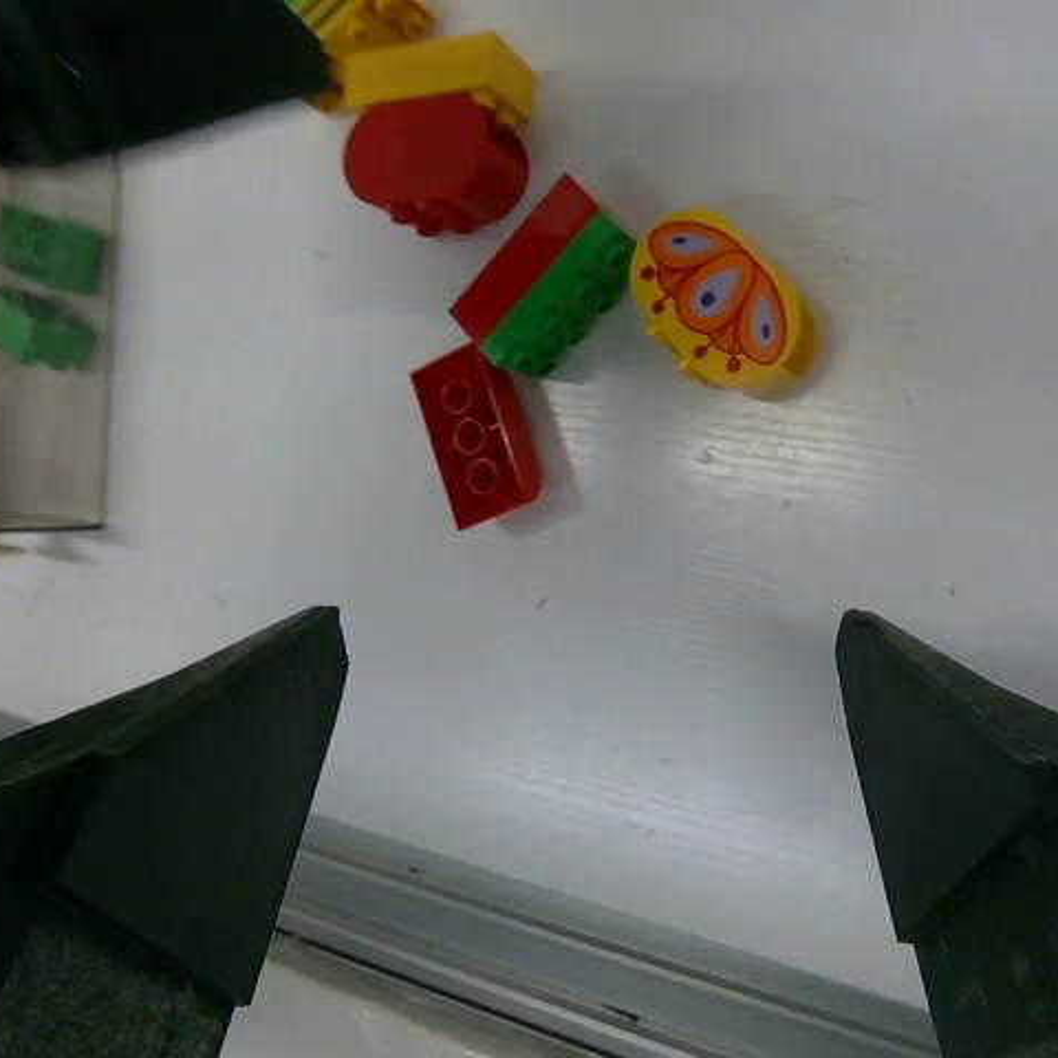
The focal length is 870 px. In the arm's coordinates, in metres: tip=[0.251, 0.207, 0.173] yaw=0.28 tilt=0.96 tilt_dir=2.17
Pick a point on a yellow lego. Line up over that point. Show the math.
Yellow lego: at (737, 325)
Where the gripper would land: (797, 589)
Gap right in the picture ≈ -0.010 m
Gap up in the picture ≈ 0.083 m
Picture right, in the arm's axes = (cos(yaw), sin(yaw)) = (cos(0.28), sin(0.28)) = (0.961, 0.276)
Picture up, in the arm's axes = (-sin(yaw), cos(yaw)) = (-0.276, 0.961)
Move = gap right * picture right + gap up * picture up = -0.010 * (0.961, 0.276) + 0.083 * (-0.276, 0.961) = (-0.033, 0.077) m
New position = tip + move = (0.251, 0.207) + (-0.033, 0.077) = (0.218, 0.284) m
Distance to move = sqrt((-0.033)^2 + 0.077^2) = 0.084 m
Already lined up (within 0.02 m)? 0.084 >= 0.02, so no
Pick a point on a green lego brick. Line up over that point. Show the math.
Green lego brick: at (585, 281)
Where the gripper would land: (797, 589)
Gap right in the picture ≈ -0.064 m
Gap up in the picture ≈ 0.104 m
Picture right, in the arm's axes = (cos(yaw), sin(yaw)) = (cos(0.28), sin(0.28)) = (0.961, 0.276)
Picture up, in the arm's axes = (-sin(yaw), cos(yaw)) = (-0.276, 0.961)
Move = gap right * picture right + gap up * picture up = -0.064 * (0.961, 0.276) + 0.104 * (-0.276, 0.961) = (-0.090, 0.082) m
New position = tip + move = (0.251, 0.207) + (-0.090, 0.082) = (0.161, 0.289) m
Distance to move = sqrt((-0.090)^2 + 0.082^2) = 0.122 m
Already lined up (within 0.02 m)? 0.122 >= 0.02, so no
